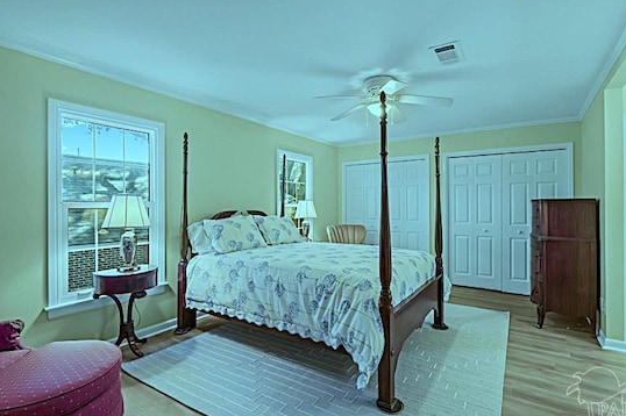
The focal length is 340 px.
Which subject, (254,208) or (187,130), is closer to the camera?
(187,130)

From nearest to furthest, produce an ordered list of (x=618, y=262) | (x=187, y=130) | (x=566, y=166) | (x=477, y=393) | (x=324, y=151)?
(x=477, y=393), (x=618, y=262), (x=187, y=130), (x=566, y=166), (x=324, y=151)

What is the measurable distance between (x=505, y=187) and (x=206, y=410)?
4.87m

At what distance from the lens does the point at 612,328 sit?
9.97ft

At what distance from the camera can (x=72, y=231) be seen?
9.97 feet

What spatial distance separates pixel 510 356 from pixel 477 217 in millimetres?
2777

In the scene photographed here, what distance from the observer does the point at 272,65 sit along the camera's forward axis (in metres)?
2.98

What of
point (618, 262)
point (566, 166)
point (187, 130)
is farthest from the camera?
point (566, 166)

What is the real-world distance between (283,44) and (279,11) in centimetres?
46

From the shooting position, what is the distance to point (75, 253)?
306 cm

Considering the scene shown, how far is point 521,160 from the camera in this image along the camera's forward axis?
4.95 m

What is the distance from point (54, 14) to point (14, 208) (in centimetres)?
146

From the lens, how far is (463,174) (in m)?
5.43

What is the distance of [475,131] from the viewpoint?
5.27 m

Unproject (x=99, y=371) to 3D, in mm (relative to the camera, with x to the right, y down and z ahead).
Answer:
(-1175, 900, 1951)

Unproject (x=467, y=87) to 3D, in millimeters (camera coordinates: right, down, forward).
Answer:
(1605, -1253, 3450)

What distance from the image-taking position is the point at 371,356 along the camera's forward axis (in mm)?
2207

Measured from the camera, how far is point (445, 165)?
5563mm

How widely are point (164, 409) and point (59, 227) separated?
1744 millimetres

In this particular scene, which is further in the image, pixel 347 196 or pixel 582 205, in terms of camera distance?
pixel 347 196

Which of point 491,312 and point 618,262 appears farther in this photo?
point 491,312

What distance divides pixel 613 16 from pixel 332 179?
15.9 ft

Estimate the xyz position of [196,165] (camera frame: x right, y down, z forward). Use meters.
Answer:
(-1.34, -0.49, 3.97)
